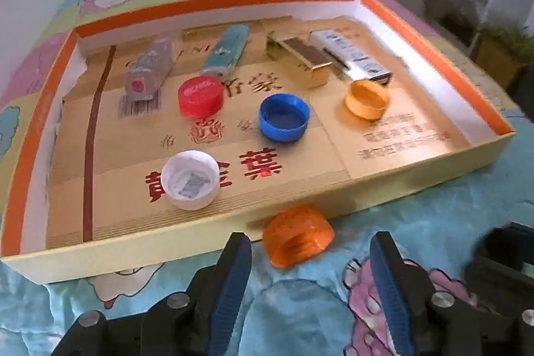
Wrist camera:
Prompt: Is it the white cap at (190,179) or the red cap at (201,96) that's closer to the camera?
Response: the white cap

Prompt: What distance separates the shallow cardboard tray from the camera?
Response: 5.4 inches

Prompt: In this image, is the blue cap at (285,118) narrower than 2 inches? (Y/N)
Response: Y

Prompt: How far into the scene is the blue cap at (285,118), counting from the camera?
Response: 7.4 inches

